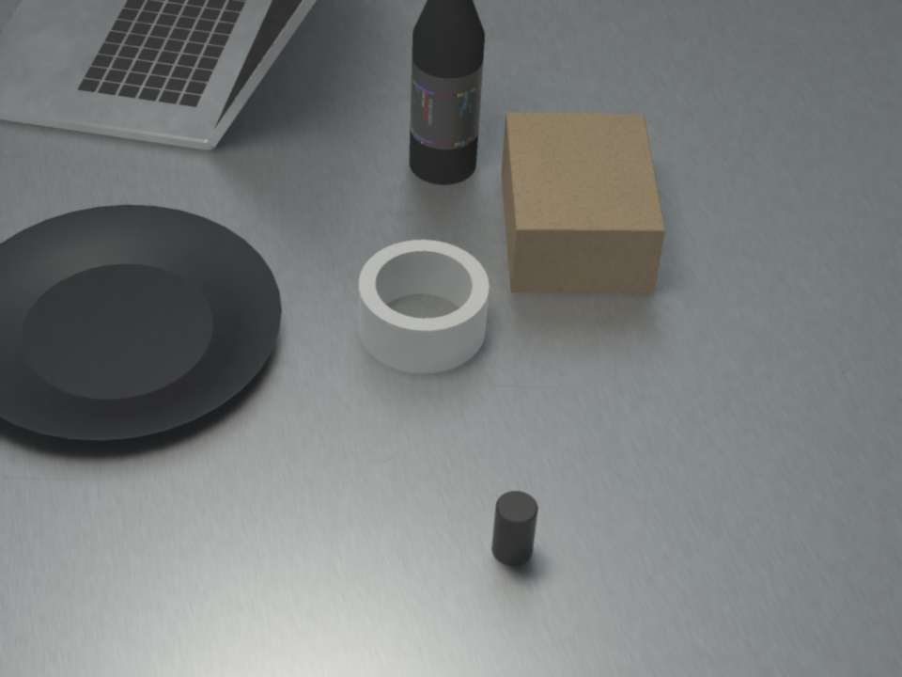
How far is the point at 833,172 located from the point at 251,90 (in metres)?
0.522

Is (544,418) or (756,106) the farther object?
(756,106)

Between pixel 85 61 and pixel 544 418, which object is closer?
pixel 544 418

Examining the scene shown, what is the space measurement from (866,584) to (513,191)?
0.416 meters

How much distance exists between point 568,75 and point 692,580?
1.914 feet

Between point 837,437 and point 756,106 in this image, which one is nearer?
point 837,437

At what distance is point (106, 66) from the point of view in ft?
4.950

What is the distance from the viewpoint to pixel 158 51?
1.528 m

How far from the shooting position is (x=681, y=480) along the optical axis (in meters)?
1.210

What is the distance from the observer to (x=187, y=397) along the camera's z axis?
4.037 feet

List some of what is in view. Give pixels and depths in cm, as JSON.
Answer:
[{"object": "box", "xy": [581, 203], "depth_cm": 131.4}]

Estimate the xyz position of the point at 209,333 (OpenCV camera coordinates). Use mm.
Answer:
(-191, -4, 1289)

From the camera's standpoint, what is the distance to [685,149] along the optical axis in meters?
1.480

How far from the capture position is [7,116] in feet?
4.795

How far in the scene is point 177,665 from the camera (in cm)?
108.2

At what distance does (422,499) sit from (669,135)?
18.98 inches

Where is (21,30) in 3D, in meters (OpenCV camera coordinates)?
(-0.406, -0.290, 1.543)

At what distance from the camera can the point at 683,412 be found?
125.7 centimetres
